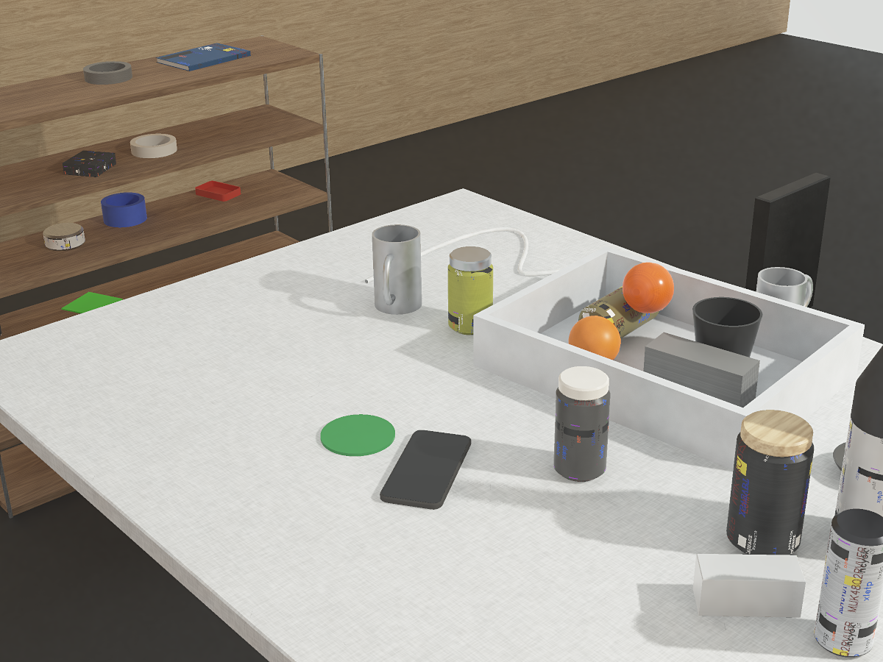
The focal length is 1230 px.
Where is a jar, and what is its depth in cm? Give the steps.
Location: (581, 424)
Endpoints: (580, 481), (584, 366)
Size in pixels = sqrt((584 - 580)^2 + (481 - 366)^2) = 115 px
Physical size: about 13.0 cm
Distance from the camera = focal length * physical size / size in pixels = 1230 * 13.0 / 115 = 139.0 cm
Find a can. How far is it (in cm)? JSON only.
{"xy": [851, 584], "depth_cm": 109.3}
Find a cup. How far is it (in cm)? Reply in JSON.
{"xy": [727, 316], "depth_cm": 162.5}
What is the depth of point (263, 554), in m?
1.28
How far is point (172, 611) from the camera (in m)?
2.40
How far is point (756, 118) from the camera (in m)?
5.20
